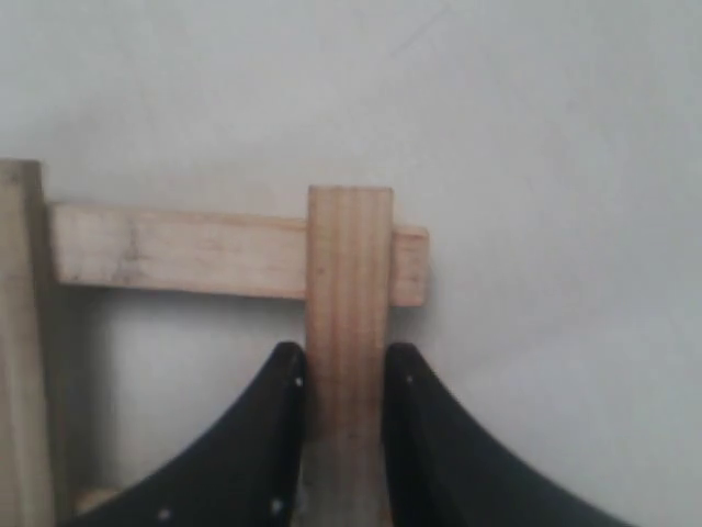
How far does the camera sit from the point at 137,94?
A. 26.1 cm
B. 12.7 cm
B
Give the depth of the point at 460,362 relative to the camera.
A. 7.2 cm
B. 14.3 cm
B
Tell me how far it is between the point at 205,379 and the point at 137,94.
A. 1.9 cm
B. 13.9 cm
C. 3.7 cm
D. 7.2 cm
D
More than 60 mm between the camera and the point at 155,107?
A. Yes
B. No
A
